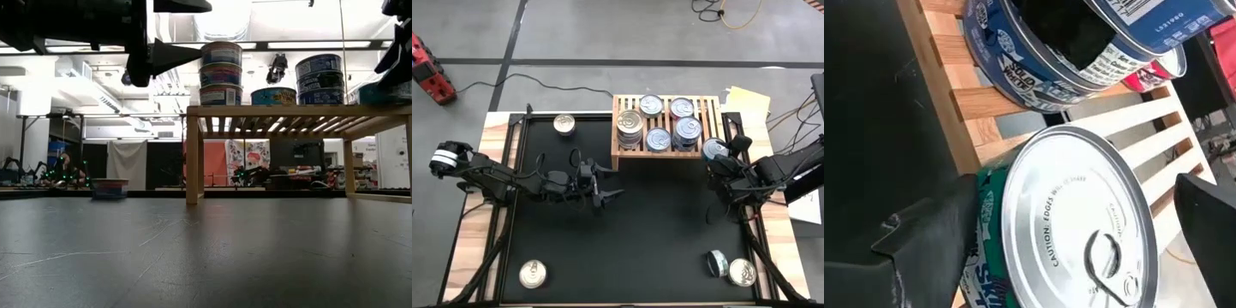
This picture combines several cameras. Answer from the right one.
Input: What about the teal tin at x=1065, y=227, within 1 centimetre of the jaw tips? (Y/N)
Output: N
